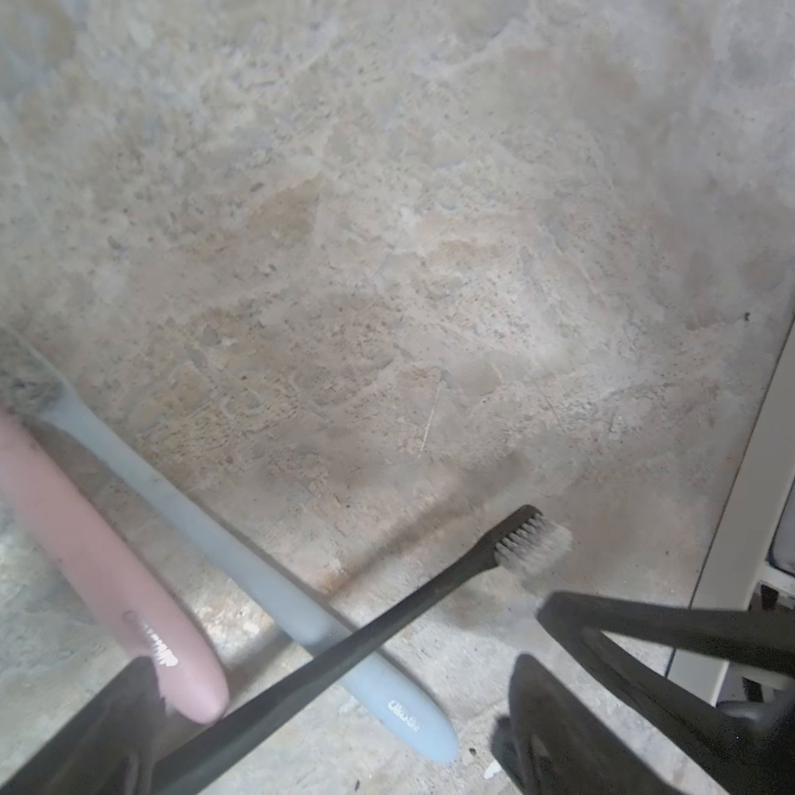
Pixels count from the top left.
What's the along-axis gap between the gripper tips and the black brush seen at <436, 585> in inches? Leave out the unit.
Answer: 1.5
Relative to the claw's center line in the wrist camera, how far up or down is the blue brush seen at <201, 521> in inches?
Answer: up 0.6
State the lateral offset of the blue brush seen at <201, 521> with respect to the gripper tips. (in inches)
Answer: left 1.4
left or right of the jaws: the black brush seen at <436, 585>
Answer: right
Where's the holder seen at <754, 481> relative to the claw, left or right?
Answer: right
From the fingertips, how far forward (along the gripper axis) is the holder seen at <754, 481> in inches? Leave out the unit.
Answer: 4.1
